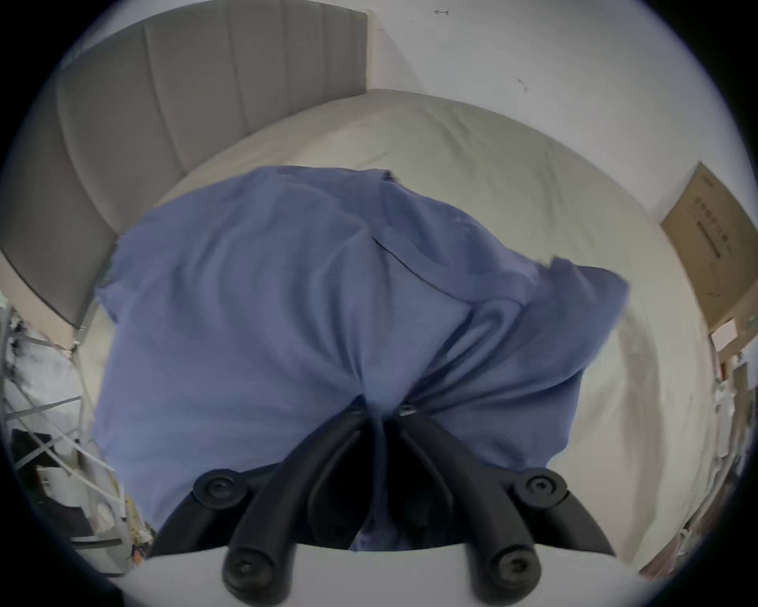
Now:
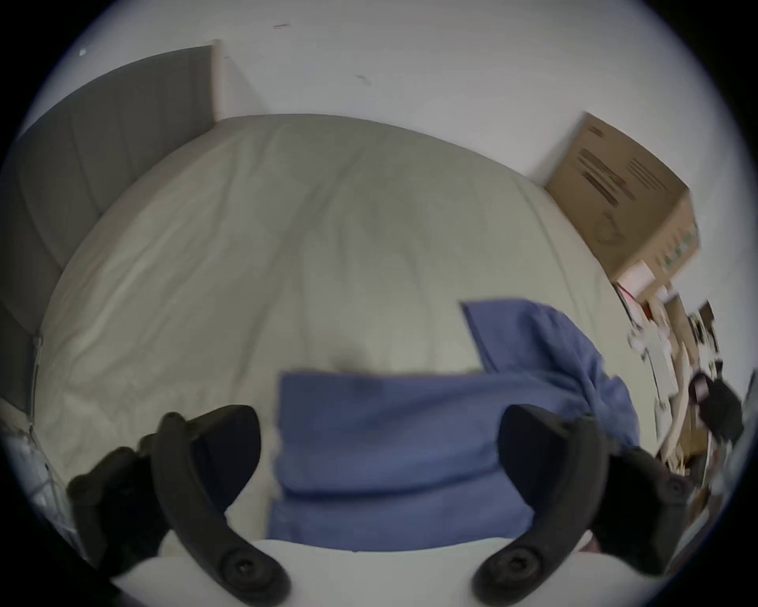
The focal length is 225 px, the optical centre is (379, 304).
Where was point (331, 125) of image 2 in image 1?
[500, 124]
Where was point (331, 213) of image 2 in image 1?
[565, 207]
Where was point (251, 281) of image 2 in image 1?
[541, 243]
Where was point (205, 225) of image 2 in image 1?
[455, 170]
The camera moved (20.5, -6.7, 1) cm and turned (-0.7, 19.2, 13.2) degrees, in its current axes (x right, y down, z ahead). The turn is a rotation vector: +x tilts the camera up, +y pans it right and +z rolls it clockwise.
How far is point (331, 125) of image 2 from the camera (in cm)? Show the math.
Same point in image 1: (500, 124)
Lens distortion: too large to triangulate
Depth ~ 52.3 cm
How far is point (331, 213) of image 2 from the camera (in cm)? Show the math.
Same point in image 1: (565, 207)
Lens distortion: too large to triangulate
Depth ~ 28.8 cm
